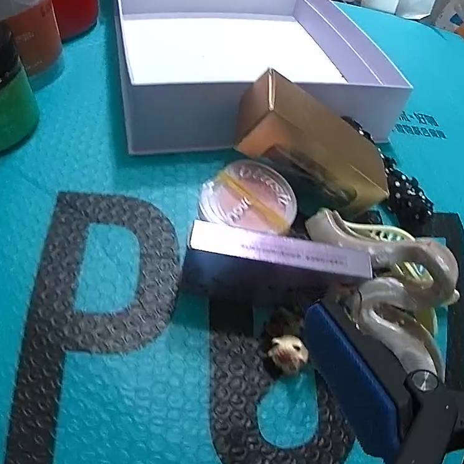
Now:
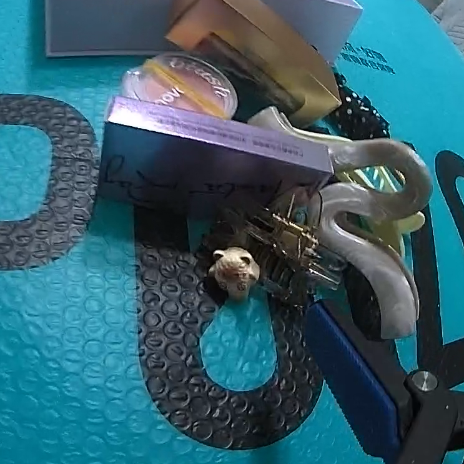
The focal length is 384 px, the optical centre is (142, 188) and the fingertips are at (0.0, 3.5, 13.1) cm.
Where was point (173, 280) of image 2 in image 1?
[239, 360]
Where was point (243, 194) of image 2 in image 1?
[298, 294]
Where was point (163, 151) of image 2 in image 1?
[234, 266]
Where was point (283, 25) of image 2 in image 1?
[338, 123]
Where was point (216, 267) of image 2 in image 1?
[273, 352]
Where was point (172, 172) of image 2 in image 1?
[240, 279]
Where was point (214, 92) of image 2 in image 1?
[277, 200]
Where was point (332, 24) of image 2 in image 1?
[385, 105]
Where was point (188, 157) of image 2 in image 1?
[253, 270]
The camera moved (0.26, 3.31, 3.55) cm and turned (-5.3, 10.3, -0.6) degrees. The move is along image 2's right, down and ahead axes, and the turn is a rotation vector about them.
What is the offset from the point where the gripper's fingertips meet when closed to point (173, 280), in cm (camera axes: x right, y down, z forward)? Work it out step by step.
Match in image 1: (239, 360)
Lens distortion: too large to triangulate
Estimated depth ≈ 15.4 cm
Right of the camera = (x − centre x) × depth / focal length = (173 − 142) × 15.4 / 384 = 1.2 cm
Down from the camera = (y − centre y) × depth / focal length = (280 − 188) × 15.4 / 384 = 3.7 cm
Offset = (right, down, depth) − fingertips = (1.2, 3.7, 15.4) − (0.0, 3.5, 13.1) = (1.2, 0.2, 2.3) cm
Between the fingers? no
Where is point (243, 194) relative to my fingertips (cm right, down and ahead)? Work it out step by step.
Match in image 1: (298, 294)
Lens distortion: too large to triangulate
Estimated depth ≈ 15.3 cm
Right of the camera = (x − centre x) × depth / focal length = (243 − 142) × 15.3 / 384 = 4.0 cm
Down from the camera = (y − centre y) × depth / focal length = (194 − 188) × 15.3 / 384 = 0.2 cm
Offset = (right, down, depth) − fingertips = (4.0, 0.2, 15.3) − (0.0, 3.5, 13.1) = (4.0, -3.3, 2.2) cm
Between the fingers? no
